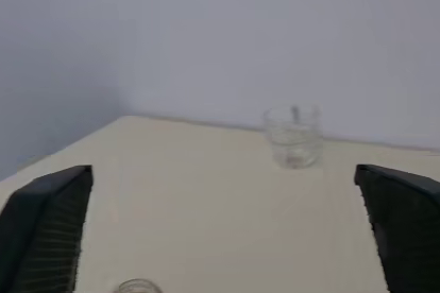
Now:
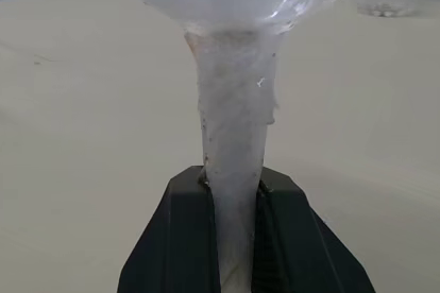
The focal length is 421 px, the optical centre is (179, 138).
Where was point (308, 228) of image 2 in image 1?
on the gripper
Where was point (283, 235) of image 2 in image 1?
on the gripper
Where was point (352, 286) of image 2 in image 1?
on the gripper
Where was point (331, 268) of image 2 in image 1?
on the gripper
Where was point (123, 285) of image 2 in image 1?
on the gripper
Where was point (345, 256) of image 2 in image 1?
on the gripper
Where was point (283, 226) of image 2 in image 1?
on the gripper
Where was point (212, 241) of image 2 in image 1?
on the gripper
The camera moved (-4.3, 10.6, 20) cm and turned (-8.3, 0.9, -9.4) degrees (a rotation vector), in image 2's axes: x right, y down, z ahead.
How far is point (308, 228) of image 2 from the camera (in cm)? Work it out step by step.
Same point in image 1: it moves with the camera, so can't triangulate
Depth ≈ 7.0 cm
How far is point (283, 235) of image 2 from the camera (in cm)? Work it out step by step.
Same point in image 1: it moves with the camera, so can't triangulate
Depth ≈ 6.8 cm
